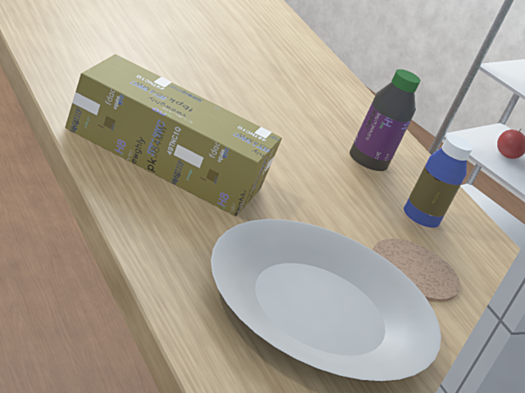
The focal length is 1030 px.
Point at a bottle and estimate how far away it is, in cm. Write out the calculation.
Location: (439, 182)
Edge pixels: (418, 223), (461, 138)
Apparent span = sqrt((461 - 418)**2 + (223 - 138)**2) = 95 px
Real span ~ 10.4 cm
Distance = focal length * real span / apparent span = 1030 * 10.4 / 95 = 112.8 cm
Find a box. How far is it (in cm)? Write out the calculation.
Location: (172, 133)
Edge pixels: (77, 85), (264, 179)
Apparent span = sqrt((264 - 77)**2 + (179 - 85)**2) = 209 px
Real span ~ 20.5 cm
Distance = focal length * real span / apparent span = 1030 * 20.5 / 209 = 101.0 cm
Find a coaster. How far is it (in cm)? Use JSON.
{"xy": [422, 268], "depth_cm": 103.5}
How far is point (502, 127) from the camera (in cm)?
250.1
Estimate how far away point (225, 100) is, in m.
1.210
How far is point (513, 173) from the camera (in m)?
2.288
